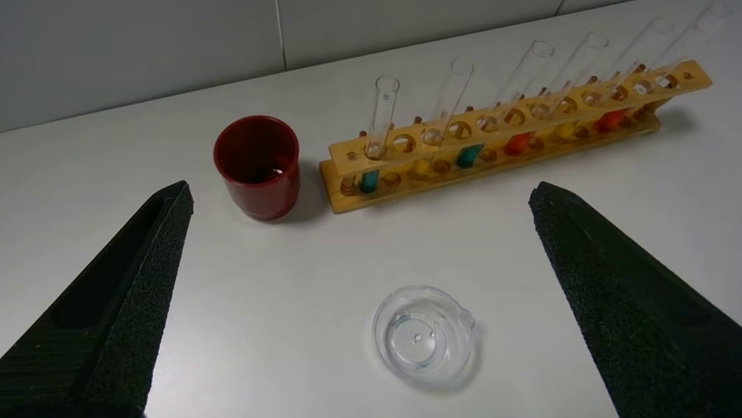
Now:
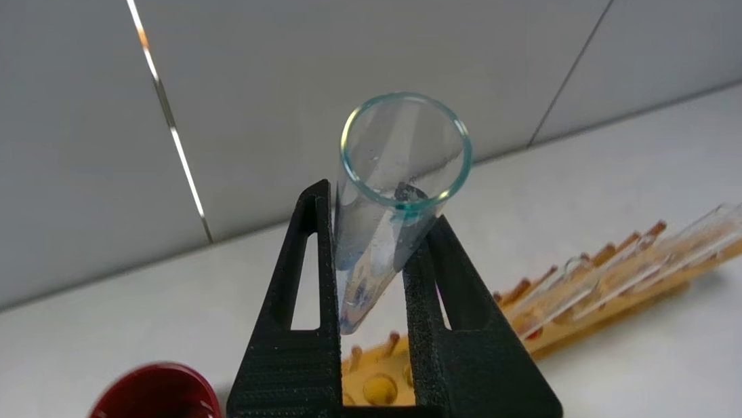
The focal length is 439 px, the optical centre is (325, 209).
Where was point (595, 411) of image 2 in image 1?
hidden
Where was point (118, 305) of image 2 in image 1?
[219, 104]
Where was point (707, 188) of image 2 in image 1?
[708, 57]
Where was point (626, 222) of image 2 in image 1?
hidden
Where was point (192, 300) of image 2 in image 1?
[272, 105]
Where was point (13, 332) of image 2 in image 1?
[148, 116]
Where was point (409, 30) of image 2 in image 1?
out of view
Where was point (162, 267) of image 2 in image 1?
[250, 82]
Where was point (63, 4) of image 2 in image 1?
out of view
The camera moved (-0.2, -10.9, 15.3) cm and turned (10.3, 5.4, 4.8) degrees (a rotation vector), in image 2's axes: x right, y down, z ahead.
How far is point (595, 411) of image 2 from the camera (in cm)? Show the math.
In image 1: hidden, so can't triangulate
Depth ≈ 36.0 cm
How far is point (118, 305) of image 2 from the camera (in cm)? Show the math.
In image 1: (219, 104)
Lens distortion: small
Without the rotation = (219, 104) rotated by (-10.3, -5.4, -4.8) degrees = (172, 194)
Parallax in y = 194 - 305 = -111 px
Pixels from centre = 194 - 209 = -15 px
Depth = (focal length × move down - pixels from centre × move ahead) / parallax = (439 × (-10.9) - (-15) × 15.3) / (-111) = (-4785.1 - (-229.5)) / (-111) = -4555.6 / (-111) = 41.0 cm
